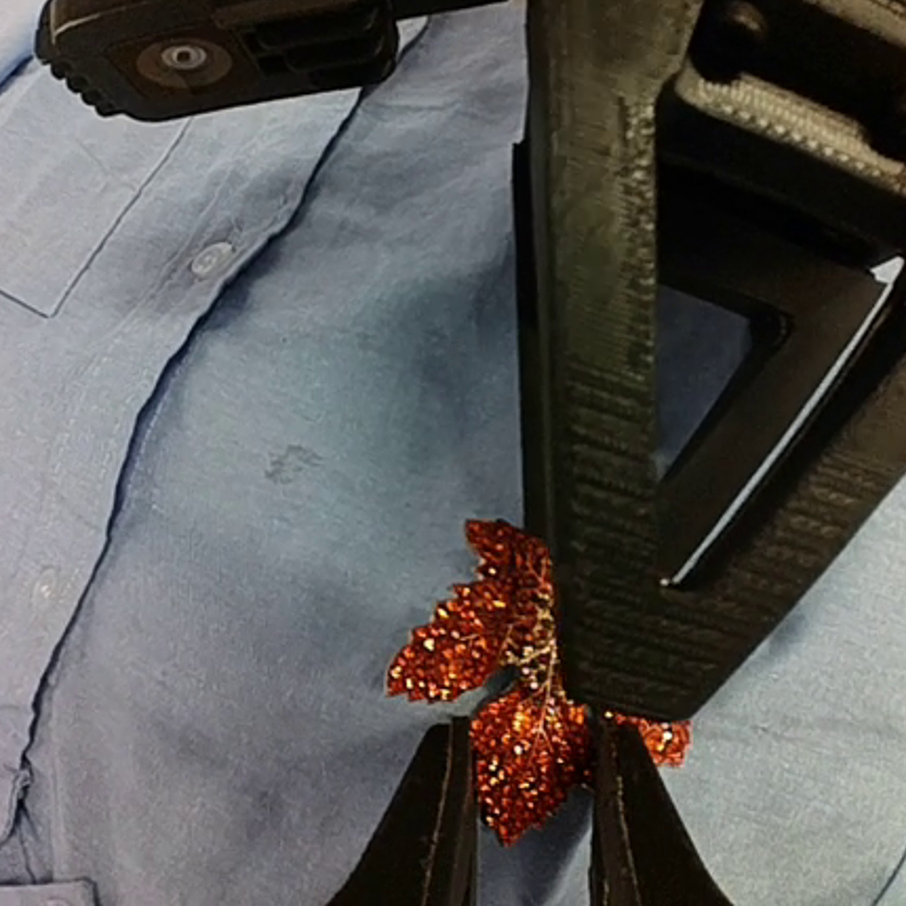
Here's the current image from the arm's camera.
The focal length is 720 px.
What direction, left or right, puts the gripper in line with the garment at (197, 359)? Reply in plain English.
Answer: Measured against the claw, the garment lies left.
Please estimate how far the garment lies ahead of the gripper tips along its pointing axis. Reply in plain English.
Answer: The remaining forward travel before the fingers are even with the garment is 7.7 centimeters.
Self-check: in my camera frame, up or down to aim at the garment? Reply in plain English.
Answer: To be aimed dead at the garment, I should move in my camera view up.
